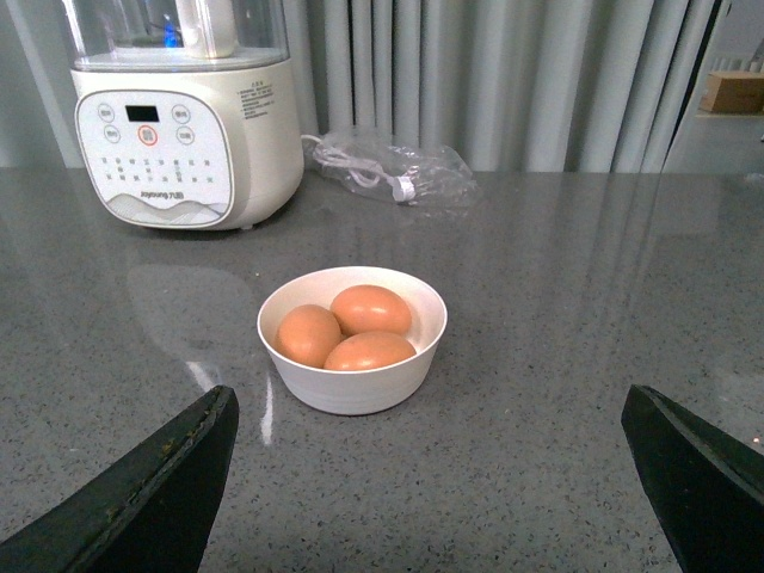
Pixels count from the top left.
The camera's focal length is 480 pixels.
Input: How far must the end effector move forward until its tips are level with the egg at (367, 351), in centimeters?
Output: 14.4cm or so.
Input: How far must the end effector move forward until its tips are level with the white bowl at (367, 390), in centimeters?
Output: 12.6cm or so.
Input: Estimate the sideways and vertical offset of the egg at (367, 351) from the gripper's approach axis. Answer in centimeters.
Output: You'd move 1.7cm left and 9.7cm down.
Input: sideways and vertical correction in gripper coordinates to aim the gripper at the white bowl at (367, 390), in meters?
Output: Go 0.017m left and 0.110m down.
